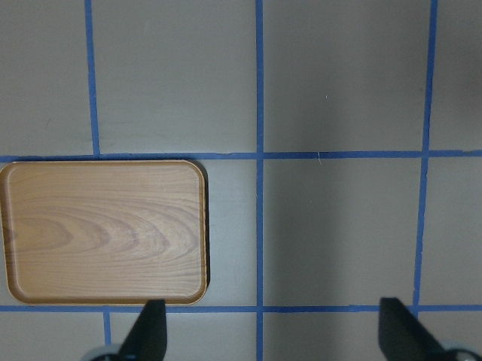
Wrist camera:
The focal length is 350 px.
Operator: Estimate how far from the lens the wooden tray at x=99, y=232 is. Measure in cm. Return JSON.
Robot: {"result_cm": 53.3}
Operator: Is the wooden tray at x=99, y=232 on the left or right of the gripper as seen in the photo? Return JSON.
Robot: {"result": "left"}
